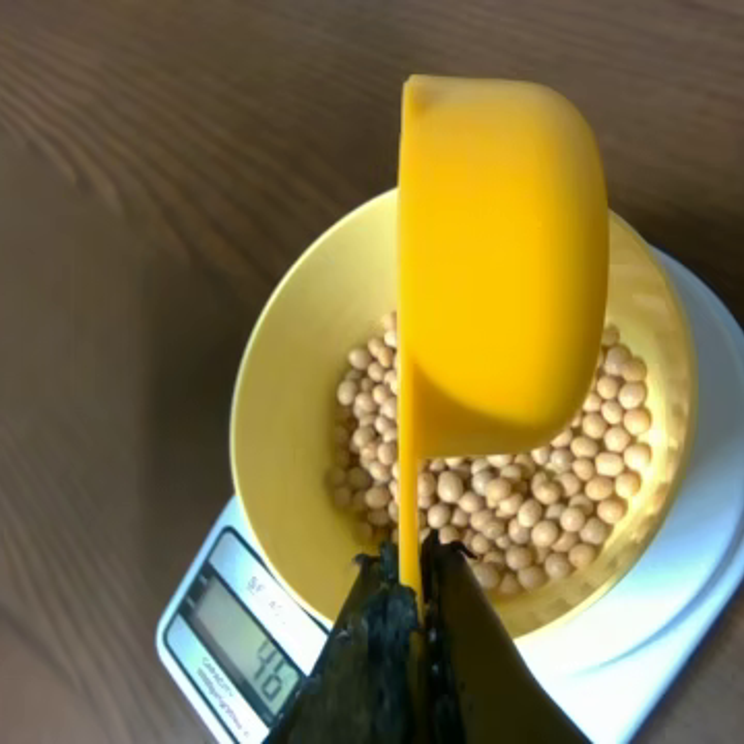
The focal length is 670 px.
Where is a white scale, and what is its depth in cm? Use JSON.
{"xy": [242, 639], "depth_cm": 23.9}
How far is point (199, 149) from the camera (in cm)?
36.9
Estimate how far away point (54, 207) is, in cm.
41.6
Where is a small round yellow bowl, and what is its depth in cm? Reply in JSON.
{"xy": [333, 296], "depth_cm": 19.9}
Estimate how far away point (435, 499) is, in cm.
18.9
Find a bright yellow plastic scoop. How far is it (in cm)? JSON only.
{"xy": [499, 193], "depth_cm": 9.5}
